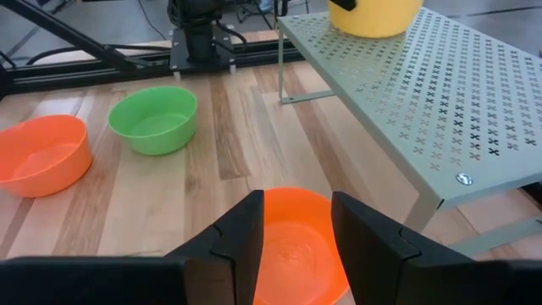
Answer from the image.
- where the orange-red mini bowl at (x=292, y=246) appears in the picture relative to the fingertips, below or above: below
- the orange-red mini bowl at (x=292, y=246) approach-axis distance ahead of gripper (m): 0.134
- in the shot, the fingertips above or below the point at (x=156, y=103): below
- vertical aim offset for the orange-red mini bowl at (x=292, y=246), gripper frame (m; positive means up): -0.131
